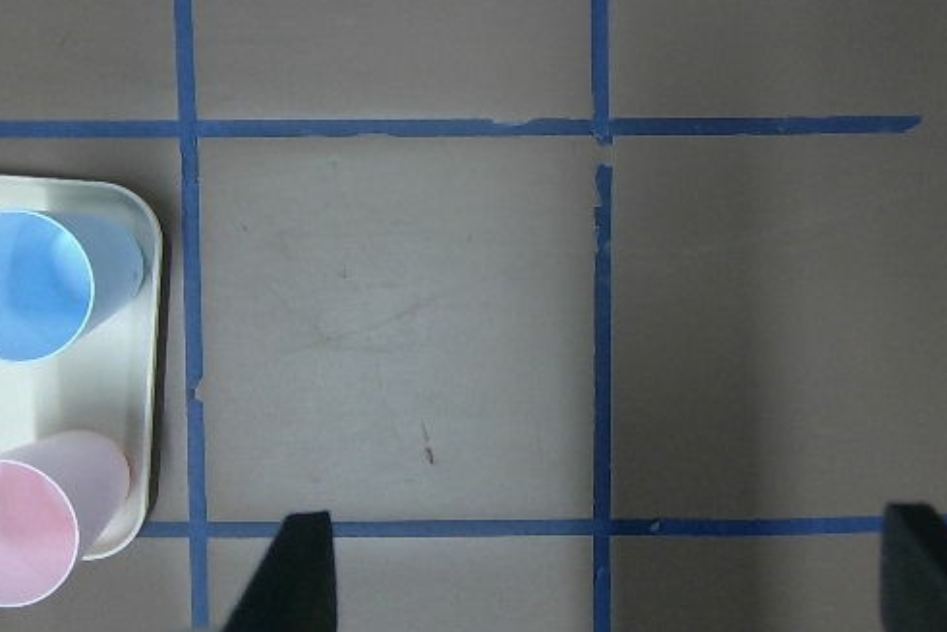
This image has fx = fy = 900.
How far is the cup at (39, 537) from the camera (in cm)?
47.5
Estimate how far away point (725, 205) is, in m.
0.524
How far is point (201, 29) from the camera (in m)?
0.513
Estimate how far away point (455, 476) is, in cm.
53.6
